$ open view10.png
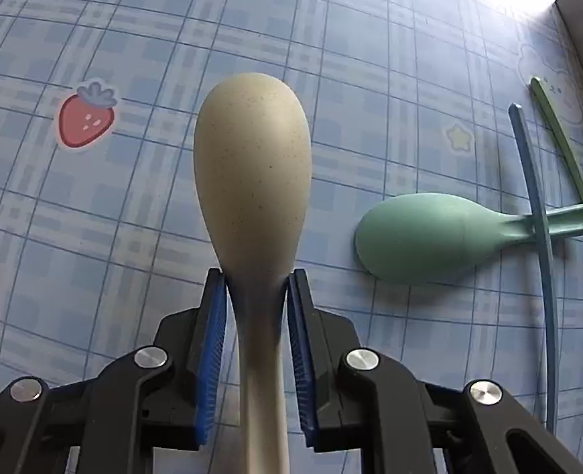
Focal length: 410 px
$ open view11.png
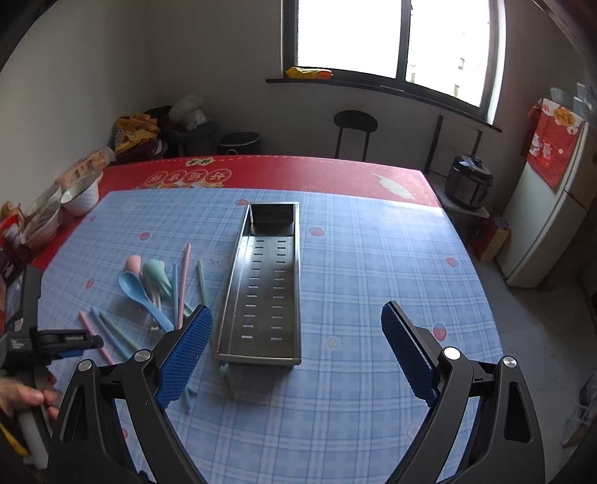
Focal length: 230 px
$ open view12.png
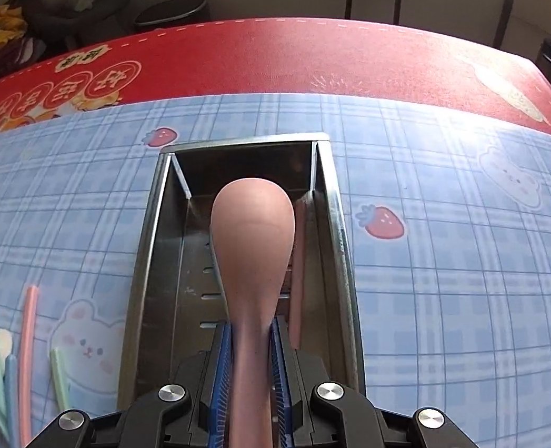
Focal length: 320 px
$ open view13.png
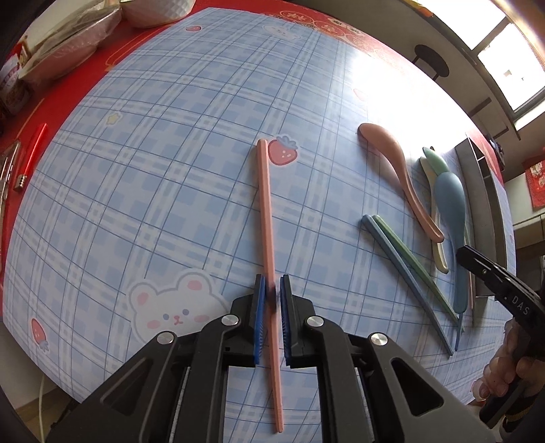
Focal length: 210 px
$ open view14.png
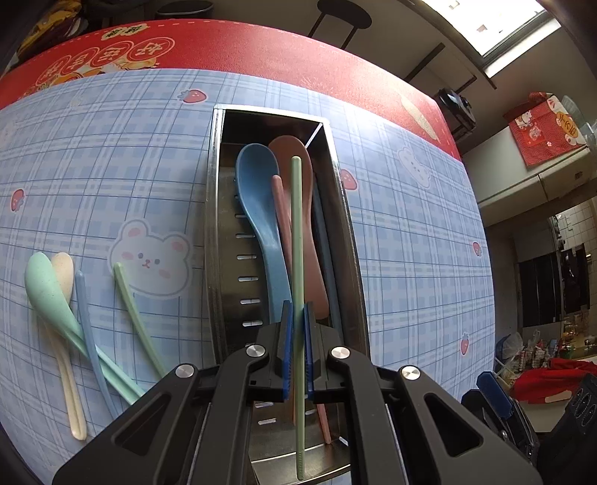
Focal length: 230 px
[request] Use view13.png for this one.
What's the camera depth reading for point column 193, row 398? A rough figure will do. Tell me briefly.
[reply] Estimated at 38 mm.
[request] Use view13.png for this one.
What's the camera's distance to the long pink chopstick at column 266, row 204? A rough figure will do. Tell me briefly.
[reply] It's 140 mm away.
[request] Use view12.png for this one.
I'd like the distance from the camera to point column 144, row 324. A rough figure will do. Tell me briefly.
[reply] Roughly 123 mm.
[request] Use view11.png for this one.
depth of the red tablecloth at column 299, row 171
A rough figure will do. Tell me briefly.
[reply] Depth: 580 mm.
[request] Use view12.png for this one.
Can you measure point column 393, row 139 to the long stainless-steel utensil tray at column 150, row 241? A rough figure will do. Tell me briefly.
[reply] Roughly 188 mm.
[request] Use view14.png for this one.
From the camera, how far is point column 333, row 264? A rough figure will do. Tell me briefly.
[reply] Somewhere near 163 mm.
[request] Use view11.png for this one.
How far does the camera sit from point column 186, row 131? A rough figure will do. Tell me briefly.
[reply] Roughly 1029 mm from the viewpoint.
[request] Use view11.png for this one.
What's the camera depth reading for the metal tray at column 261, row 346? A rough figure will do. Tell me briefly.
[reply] Around 263 mm.
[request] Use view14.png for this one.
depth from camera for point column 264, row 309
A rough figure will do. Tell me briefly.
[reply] It's roughly 157 mm from the lens.
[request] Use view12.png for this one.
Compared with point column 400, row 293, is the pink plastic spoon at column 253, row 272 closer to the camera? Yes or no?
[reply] yes
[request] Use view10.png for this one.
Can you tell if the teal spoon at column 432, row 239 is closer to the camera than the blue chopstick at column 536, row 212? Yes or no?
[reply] yes
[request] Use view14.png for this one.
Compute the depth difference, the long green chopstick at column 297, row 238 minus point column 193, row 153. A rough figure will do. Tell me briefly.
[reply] Around -46 mm, I think.
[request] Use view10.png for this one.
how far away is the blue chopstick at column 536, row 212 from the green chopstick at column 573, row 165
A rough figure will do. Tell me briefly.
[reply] Around 58 mm, point to point.
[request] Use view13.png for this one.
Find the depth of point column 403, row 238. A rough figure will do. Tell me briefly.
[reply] Maybe 165 mm.
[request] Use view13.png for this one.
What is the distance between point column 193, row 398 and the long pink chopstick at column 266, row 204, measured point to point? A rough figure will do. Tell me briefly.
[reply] Estimated: 119 mm.
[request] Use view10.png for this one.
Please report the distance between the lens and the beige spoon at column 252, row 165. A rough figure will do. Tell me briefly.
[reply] Roughly 111 mm from the viewpoint.
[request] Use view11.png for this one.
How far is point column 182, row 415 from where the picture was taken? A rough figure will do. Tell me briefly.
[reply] It's about 192 mm away.
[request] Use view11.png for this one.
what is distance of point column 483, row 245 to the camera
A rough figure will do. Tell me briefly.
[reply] Looks like 1279 mm.
